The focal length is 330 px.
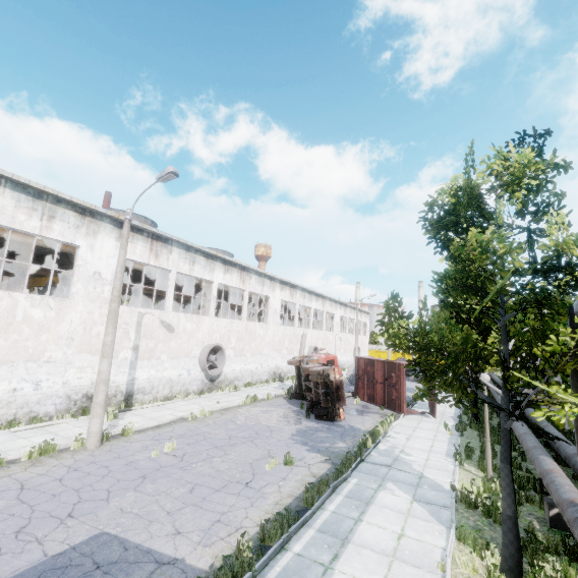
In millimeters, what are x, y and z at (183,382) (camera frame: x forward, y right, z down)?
(21363, -6903, 6058)

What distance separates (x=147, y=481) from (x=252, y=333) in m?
19.1

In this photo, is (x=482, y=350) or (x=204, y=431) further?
(x=204, y=431)

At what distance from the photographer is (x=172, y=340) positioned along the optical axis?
20.5 m

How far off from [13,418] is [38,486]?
643 cm

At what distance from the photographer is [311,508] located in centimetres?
838

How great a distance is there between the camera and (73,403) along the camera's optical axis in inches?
602

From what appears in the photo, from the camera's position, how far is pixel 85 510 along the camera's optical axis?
7.79 m

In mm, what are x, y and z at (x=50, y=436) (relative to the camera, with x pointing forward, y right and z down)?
(12574, -9200, 5648)

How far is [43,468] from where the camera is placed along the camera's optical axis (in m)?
9.79

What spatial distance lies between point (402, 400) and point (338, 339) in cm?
2703

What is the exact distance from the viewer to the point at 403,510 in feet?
29.3

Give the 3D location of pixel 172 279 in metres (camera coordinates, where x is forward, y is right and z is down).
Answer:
(20.56, -7.44, -0.63)

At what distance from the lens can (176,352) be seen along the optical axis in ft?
68.4

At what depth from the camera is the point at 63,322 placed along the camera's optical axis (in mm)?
14871

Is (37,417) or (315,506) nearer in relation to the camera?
(315,506)

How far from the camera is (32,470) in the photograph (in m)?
9.60

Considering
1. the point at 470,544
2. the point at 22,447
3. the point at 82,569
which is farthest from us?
the point at 22,447

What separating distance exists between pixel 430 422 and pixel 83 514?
57.3 feet

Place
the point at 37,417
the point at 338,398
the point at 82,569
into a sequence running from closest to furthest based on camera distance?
the point at 82,569, the point at 37,417, the point at 338,398

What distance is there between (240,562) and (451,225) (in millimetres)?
8410

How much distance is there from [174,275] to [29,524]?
15.0m

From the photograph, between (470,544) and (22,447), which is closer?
(470,544)
